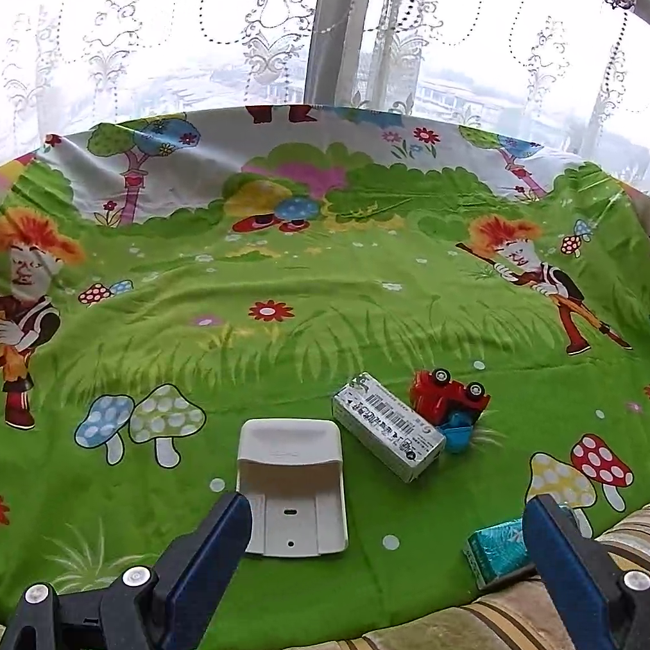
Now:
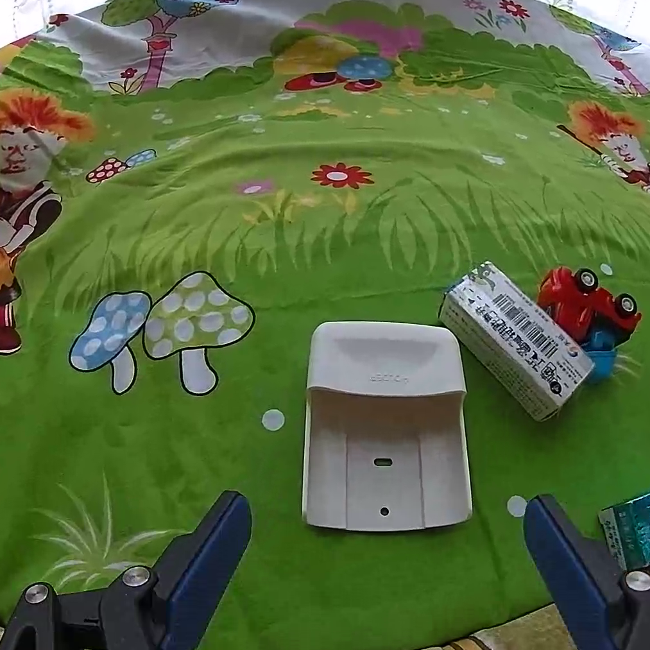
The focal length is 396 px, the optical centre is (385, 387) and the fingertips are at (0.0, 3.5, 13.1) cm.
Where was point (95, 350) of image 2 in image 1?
[93, 434]
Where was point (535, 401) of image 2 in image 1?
[398, 467]
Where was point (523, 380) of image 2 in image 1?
[387, 453]
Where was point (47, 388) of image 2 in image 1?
[56, 457]
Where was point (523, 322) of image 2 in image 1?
[387, 412]
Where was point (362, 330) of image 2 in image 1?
[275, 424]
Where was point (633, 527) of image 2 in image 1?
[482, 551]
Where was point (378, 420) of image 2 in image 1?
[286, 484]
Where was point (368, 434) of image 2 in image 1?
[280, 494]
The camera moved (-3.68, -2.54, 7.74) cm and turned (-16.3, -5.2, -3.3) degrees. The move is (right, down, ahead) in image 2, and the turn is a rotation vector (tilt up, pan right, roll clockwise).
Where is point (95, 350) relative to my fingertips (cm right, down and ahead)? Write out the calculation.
Match in image 1: (93, 434)
Lens distortion: too large to triangulate
Depth by eye ≈ 16.2 cm
Right of the camera ≈ -14.8 cm
Down from the camera ≈ -1.9 cm
From the fingertips = (right, down, depth) - fingertips = (-14.8, -1.9, 16.2) - (0.0, 3.5, 13.1) = (-14.8, -5.4, 3.1) cm
Between the fingers? no
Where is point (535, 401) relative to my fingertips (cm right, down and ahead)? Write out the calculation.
Match in image 1: (398, 467)
Lens distortion: small
With the camera's turn undone = (398, 467) rotated by (16.3, 5.2, 3.3) degrees = (433, 355)
Disparity in x = 433 - 535 = -102 px
Pixels from centre = 433 - 385 = 48 px
Depth = (focal length × move right - pixels from centre × move ahead) / disparity = (396 × (-3.68) - 48 × 7.74) / (-102) = (-1457.28 - 371.52) / (-102) = -1828.8 / (-102) = 17.9 cm
Right of the camera ≈ 7.1 cm
Down from the camera ≈ 0.6 cm
From the fingertips = (right, down, depth) - fingertips = (7.1, 0.6, 17.9) - (0.0, 3.5, 13.1) = (7.1, -2.9, 4.8) cm
Between the fingers? no
